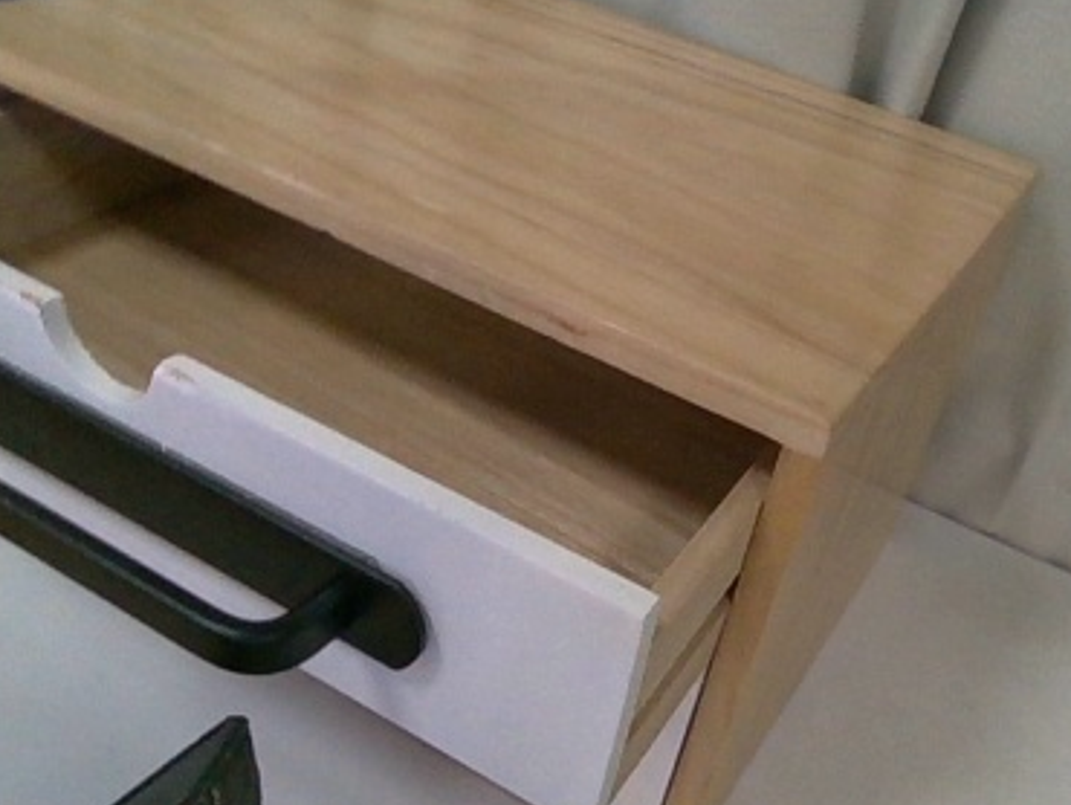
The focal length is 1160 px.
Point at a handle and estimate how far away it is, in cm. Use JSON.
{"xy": [337, 597], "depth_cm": 27.5}
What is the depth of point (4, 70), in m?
0.386
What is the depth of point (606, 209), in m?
0.370
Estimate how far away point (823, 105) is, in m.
0.501
